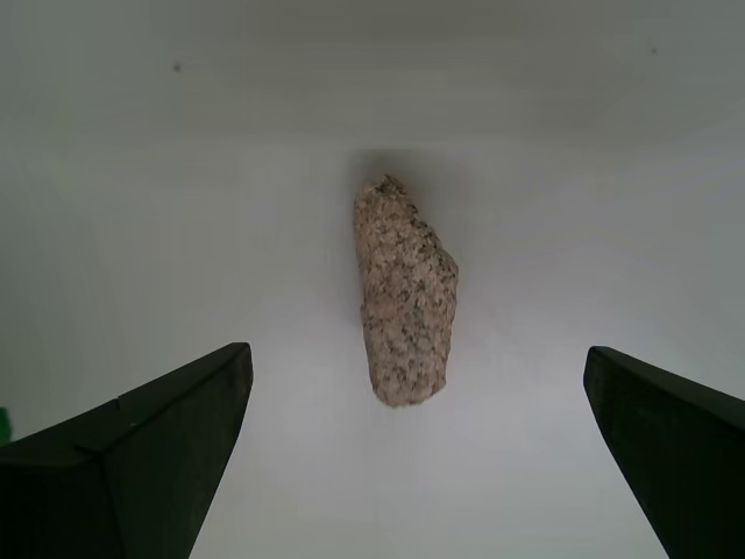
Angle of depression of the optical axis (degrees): 73
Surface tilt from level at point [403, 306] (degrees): 36
